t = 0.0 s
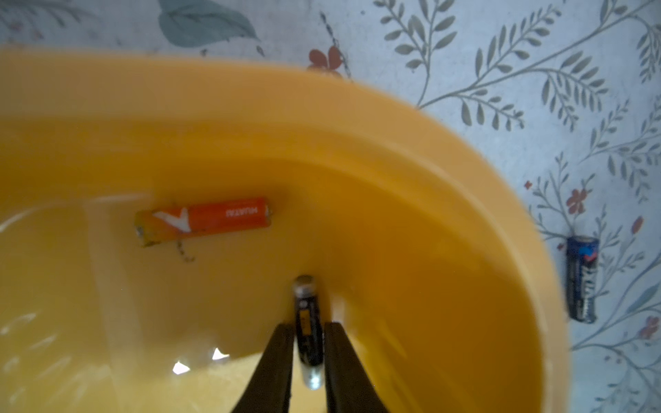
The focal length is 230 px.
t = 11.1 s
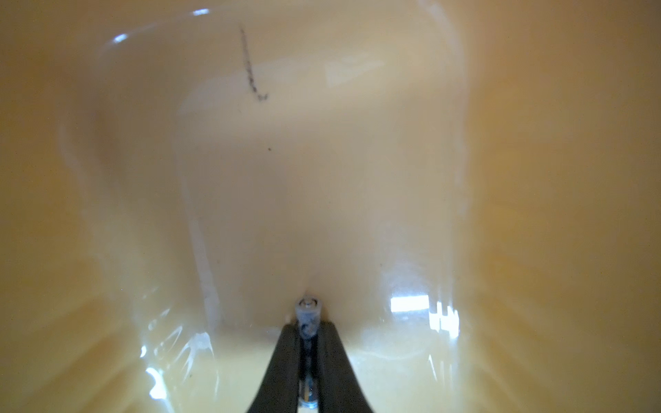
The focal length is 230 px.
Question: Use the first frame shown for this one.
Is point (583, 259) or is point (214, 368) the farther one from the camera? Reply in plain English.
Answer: Point (583, 259) is the farther one.

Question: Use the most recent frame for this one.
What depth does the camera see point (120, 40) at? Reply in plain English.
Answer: The camera is 0.073 m from point (120, 40).

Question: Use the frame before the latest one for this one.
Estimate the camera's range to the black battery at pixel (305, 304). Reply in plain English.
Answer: Roughly 0.086 m.

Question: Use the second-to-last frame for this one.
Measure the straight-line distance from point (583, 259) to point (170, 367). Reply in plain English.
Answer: Estimated: 0.193 m.

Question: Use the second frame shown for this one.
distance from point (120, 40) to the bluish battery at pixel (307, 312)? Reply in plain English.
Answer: Around 0.104 m, point to point.

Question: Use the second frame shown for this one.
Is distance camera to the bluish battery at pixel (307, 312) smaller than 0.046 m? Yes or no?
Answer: No.

